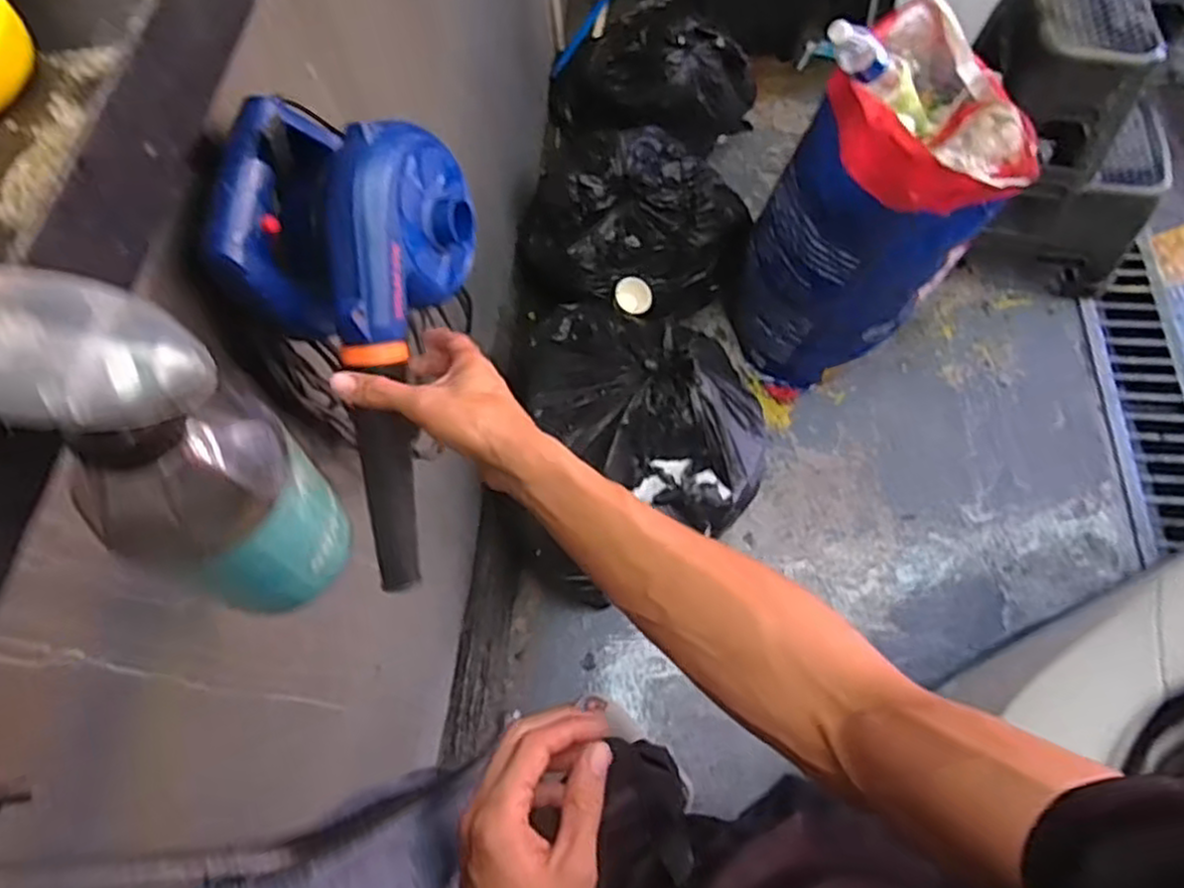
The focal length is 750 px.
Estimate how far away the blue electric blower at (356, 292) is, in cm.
58.6
